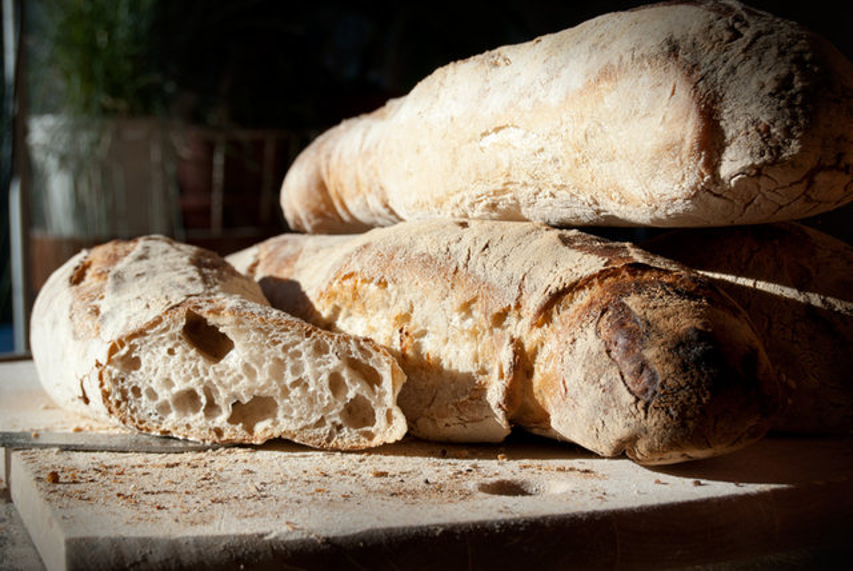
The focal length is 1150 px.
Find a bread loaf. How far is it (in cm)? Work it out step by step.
Location: (533, 332)
Opposite edges: (233, 256), (773, 396)
Size in the image = √((773 − 233)² + (396 − 256)²) = 558 px
Real size ≈ 23.7 cm
Depth = focal length × real size ÷ size in the image = 1150 × 23.7 ÷ 558 = 48.8 cm
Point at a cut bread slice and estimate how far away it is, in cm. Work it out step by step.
Location: (204, 354)
Opposite edges: (36, 306), (401, 412)
Size in the image = √((401 − 36)² + (412 − 306)²) = 380 px
Real size ≈ 16.9 cm
Depth = focal length × real size ÷ size in the image = 1150 × 16.9 ÷ 380 = 51.1 cm
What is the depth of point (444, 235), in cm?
53.6
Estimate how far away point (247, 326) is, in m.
0.500
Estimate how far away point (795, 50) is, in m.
0.444
